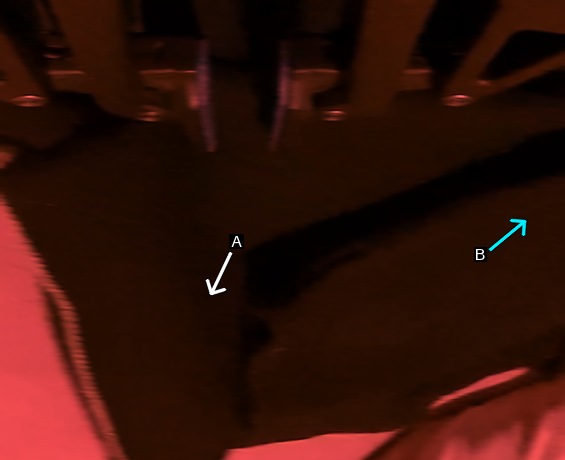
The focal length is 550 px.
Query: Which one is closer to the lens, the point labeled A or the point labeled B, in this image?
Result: That's the point labeled A.
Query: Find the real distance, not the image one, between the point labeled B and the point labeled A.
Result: 14cm
